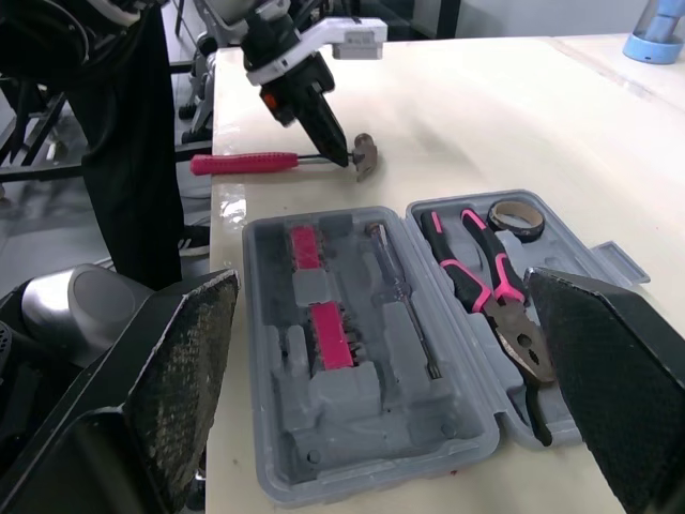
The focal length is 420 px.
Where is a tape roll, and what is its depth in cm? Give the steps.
Location: (505, 209)
Edge pixels: (491, 208), (543, 230)
Apparent span = √((543 − 491)² + (230 − 208)²) = 56 px
True span ≈ 4.2 cm
Depth = focal length × true span ÷ apparent span = 420 × 4.2 ÷ 56 = 31.5 cm
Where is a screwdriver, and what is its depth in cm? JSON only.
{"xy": [391, 268], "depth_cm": 29.6}
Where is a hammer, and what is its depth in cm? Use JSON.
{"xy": [365, 152], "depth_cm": 40.7}
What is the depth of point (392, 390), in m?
0.231
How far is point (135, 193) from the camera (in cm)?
87.7
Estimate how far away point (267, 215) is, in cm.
35.7
